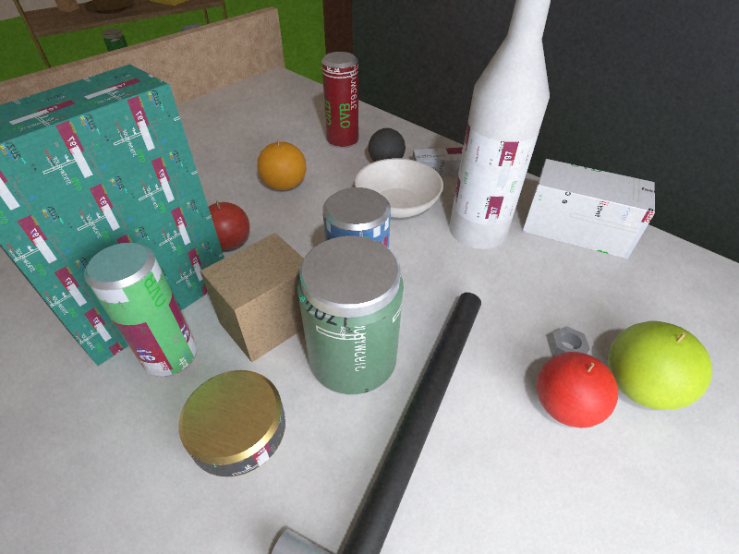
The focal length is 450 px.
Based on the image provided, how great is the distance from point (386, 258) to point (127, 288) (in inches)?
8.02

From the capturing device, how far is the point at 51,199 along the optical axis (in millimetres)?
336

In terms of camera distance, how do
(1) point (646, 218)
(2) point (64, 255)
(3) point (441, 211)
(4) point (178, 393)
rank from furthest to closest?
(3) point (441, 211) > (1) point (646, 218) > (4) point (178, 393) > (2) point (64, 255)

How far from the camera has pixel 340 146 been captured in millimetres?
725

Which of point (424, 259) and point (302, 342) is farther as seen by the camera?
point (424, 259)

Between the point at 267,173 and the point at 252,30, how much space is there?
43.8 centimetres

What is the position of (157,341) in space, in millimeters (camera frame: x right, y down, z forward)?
(-188, 57, 395)

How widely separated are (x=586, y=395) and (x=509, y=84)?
29.1cm

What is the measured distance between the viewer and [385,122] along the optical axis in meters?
0.793

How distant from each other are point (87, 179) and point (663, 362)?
490 mm

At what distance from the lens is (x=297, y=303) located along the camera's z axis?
1.457 feet

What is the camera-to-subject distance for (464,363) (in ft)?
1.476

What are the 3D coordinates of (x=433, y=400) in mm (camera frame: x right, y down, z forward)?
(57, 109, 396)

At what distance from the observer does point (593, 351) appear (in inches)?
18.16

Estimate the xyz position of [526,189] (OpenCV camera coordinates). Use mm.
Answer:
(231, -128, 656)

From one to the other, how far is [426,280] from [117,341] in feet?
1.099

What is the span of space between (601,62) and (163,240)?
0.751 meters

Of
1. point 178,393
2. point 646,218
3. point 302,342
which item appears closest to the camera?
point 178,393

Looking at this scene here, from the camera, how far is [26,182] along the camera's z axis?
12.52 inches

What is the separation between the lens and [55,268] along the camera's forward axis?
0.364 meters

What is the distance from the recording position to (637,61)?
720 mm

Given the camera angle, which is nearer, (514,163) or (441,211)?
(514,163)

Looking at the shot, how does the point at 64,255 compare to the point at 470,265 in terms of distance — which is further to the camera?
the point at 470,265
